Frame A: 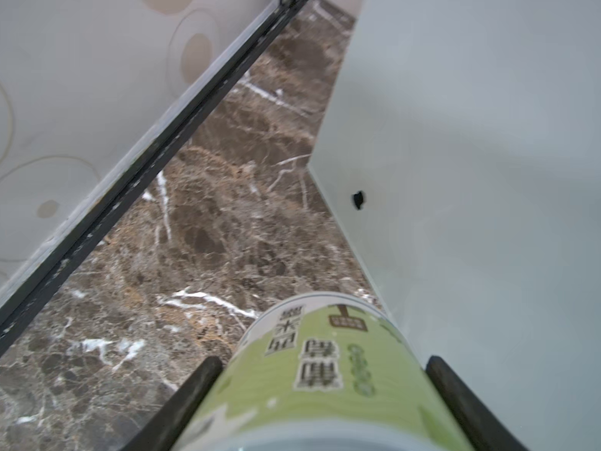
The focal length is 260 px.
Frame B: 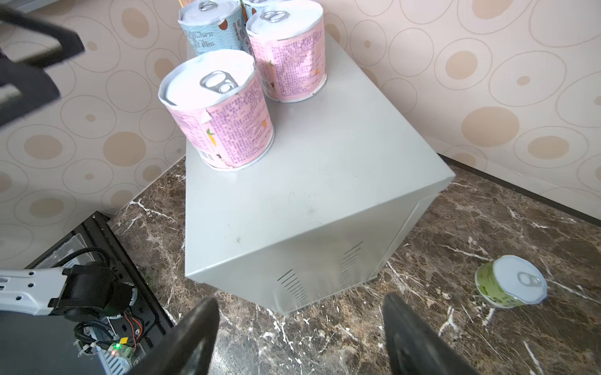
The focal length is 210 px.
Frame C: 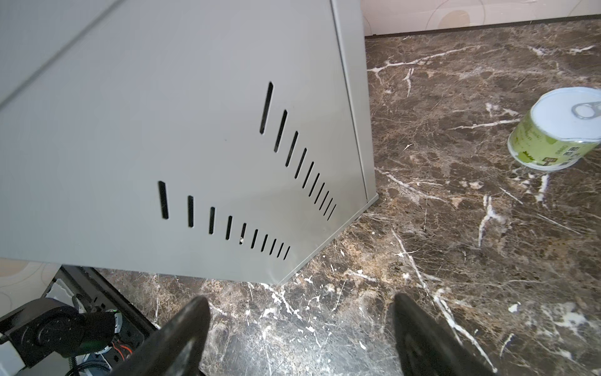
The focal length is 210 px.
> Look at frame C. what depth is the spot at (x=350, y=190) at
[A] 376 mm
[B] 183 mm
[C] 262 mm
C
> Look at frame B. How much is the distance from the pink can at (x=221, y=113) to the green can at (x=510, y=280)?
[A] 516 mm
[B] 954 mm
A
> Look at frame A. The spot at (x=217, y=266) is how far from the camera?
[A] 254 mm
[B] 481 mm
A
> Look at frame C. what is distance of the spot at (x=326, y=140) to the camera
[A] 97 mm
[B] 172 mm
B
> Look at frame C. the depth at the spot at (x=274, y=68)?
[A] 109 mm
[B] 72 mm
A
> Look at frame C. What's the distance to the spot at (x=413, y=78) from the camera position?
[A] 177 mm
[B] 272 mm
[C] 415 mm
C
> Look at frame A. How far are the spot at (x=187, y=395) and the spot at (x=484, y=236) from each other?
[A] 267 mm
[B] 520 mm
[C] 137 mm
C
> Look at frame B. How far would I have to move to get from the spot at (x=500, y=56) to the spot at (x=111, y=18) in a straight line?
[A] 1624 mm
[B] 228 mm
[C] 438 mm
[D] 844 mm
D
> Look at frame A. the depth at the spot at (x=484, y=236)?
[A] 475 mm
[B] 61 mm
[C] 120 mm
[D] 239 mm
C
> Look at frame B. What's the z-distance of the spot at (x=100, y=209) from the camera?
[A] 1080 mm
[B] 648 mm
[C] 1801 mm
B
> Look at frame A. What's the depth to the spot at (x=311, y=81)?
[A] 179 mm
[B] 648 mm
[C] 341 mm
C
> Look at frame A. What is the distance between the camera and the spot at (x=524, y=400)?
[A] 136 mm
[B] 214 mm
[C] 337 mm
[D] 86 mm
A
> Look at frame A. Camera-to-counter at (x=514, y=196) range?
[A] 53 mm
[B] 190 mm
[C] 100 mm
C
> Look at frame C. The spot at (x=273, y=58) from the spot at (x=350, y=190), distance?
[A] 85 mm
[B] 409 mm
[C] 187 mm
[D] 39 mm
C
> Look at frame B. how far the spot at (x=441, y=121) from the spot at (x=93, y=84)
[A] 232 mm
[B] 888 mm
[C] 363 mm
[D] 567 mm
B
